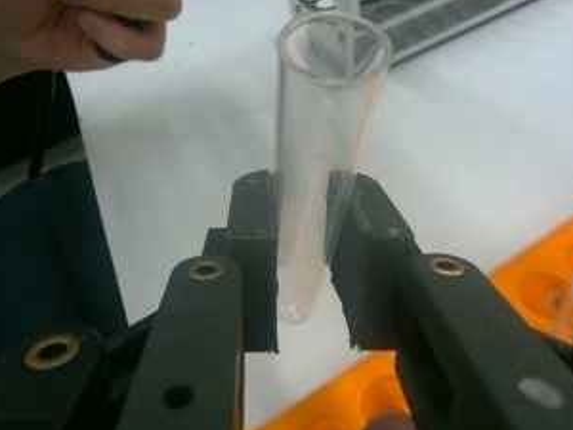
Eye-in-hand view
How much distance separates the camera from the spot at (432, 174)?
25 centimeters
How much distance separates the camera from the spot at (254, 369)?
19 centimeters
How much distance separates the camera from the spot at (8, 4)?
20 centimeters
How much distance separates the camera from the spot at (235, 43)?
41 centimeters
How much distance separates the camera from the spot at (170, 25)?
47 centimeters
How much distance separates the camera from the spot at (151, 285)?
24 centimeters
